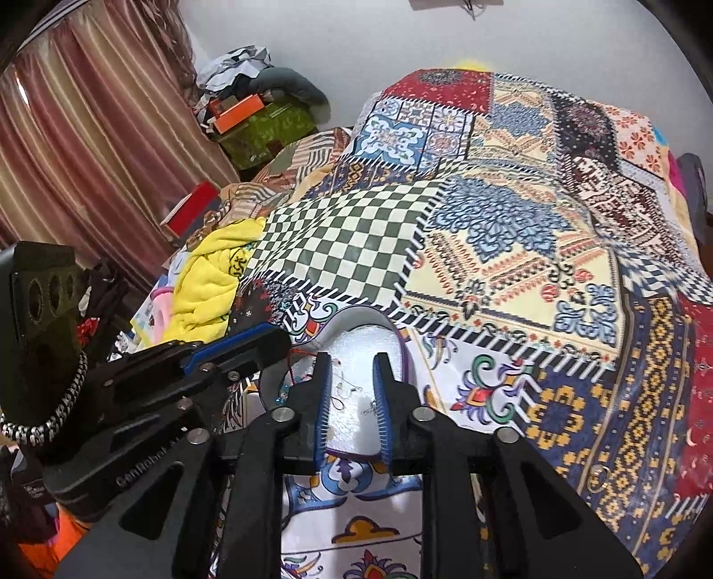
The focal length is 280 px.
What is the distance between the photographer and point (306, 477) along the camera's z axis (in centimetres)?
15.0

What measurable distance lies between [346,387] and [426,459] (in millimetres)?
106

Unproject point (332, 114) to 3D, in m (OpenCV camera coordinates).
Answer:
(-0.095, -1.111, 1.433)

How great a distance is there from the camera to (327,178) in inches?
17.95

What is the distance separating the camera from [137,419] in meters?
0.07

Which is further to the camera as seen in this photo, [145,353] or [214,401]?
[145,353]

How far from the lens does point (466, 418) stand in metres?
0.15

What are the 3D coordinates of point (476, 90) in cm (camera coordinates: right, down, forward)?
(28.1, -44.6, 42.7)

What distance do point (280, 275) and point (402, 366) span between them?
15.9cm

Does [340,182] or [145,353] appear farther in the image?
[340,182]

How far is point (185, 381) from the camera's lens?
100 millimetres

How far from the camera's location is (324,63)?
1.12m

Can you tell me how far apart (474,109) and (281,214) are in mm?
442

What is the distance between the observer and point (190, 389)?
0.318 ft

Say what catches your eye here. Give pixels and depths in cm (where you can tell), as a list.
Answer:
- small teal bead (278, 399)
- oval tray (356, 317): 18.6 cm
- striped curtain (89, 133)

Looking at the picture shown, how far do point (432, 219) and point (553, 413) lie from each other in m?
0.17

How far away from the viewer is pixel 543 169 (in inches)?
13.07

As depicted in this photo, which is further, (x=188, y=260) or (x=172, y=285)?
(x=172, y=285)
